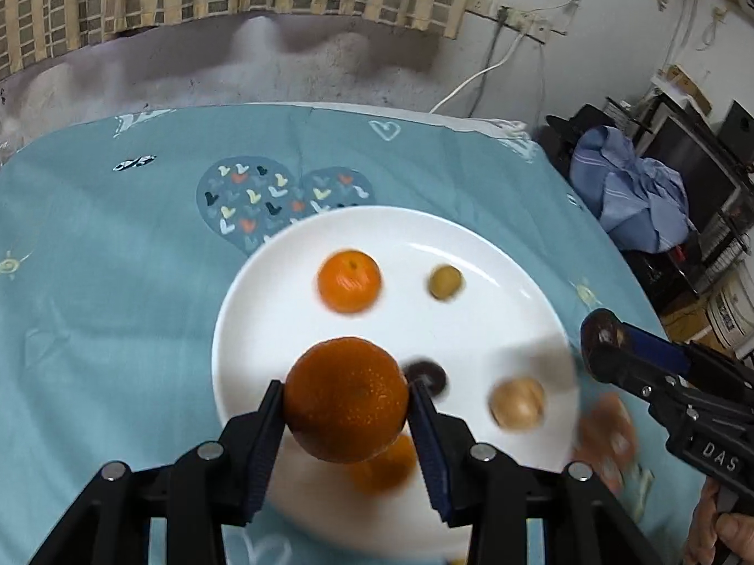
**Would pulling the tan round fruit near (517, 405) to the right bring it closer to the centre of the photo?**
no

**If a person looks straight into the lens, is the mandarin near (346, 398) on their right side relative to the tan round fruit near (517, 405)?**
yes

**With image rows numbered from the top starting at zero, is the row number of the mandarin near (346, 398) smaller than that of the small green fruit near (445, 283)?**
no

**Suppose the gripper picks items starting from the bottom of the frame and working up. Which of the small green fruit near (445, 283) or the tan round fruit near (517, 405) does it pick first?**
the tan round fruit

